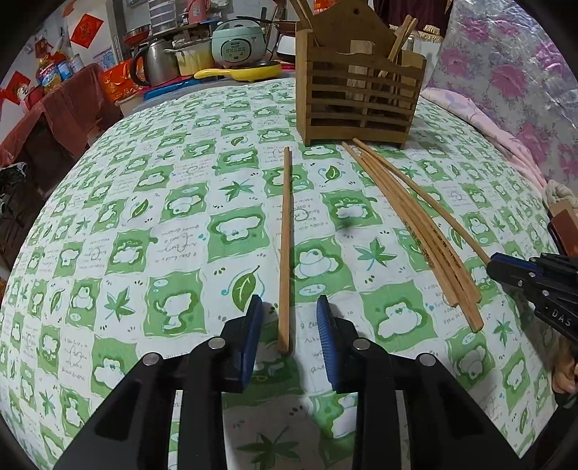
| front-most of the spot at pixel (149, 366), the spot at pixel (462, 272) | the spot at pixel (149, 366) |
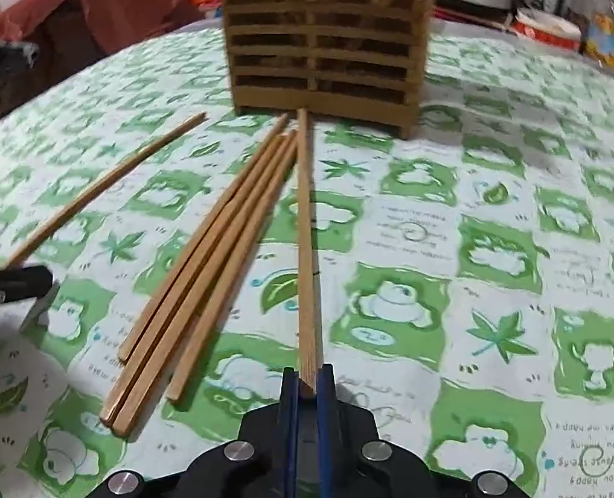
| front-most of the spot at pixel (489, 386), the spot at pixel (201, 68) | the spot at pixel (489, 386) |
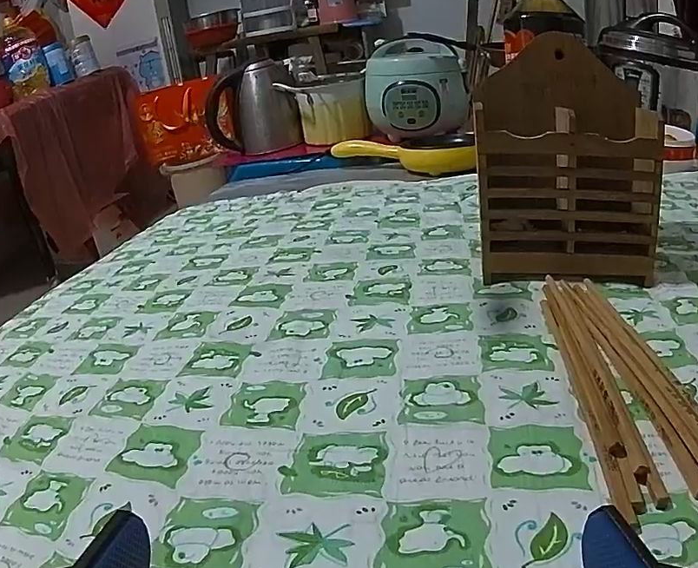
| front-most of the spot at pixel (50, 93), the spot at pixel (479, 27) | the spot at pixel (50, 93) |
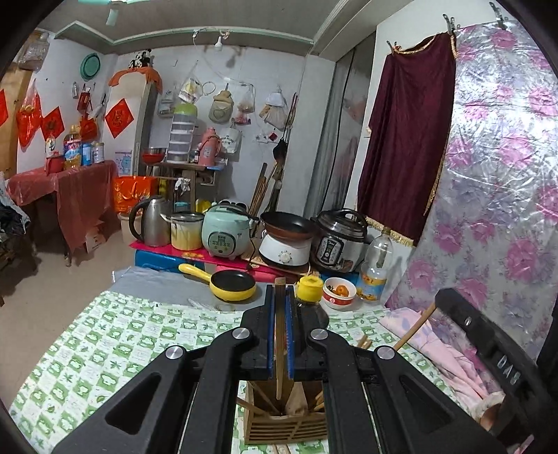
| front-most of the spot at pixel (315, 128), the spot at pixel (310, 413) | the spot at pixel (310, 413) |
